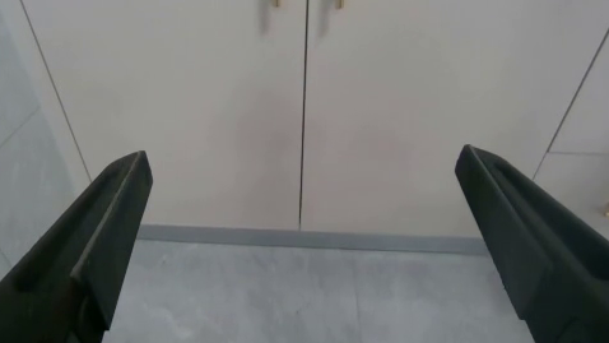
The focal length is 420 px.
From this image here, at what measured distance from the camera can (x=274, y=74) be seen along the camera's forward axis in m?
0.644

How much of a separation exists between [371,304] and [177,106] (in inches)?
22.39

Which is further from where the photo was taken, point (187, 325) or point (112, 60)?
point (187, 325)

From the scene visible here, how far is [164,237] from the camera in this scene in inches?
38.46

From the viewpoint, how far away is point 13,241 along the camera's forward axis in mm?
603

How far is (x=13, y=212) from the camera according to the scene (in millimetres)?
601

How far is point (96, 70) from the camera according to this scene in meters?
0.629

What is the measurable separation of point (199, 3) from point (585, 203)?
793mm

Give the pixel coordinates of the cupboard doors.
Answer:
(175, 87)

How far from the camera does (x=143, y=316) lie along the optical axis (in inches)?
33.12

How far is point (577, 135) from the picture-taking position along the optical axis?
0.727 meters

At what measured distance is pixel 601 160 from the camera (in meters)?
0.765

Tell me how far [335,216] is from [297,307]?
0.699 ft

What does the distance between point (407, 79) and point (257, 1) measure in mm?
251

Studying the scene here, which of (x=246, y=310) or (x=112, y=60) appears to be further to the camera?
(x=246, y=310)

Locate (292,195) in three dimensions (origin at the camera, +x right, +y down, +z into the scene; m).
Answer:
(-0.026, 0.048, 0.821)

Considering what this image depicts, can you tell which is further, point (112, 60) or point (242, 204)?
point (242, 204)

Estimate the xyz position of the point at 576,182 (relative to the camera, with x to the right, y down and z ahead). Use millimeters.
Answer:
(500, 22, 801)
